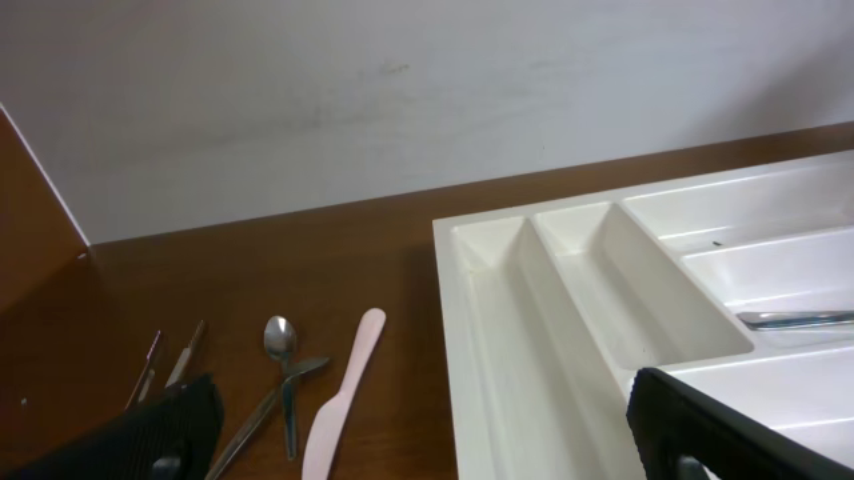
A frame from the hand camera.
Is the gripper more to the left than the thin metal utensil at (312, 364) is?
No.
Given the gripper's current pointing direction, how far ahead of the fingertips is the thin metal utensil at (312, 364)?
0.200 meters in the pointing direction.
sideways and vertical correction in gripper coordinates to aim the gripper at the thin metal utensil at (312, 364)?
It's 0.093 meters to the left and 0.172 meters down in the gripper's frame.
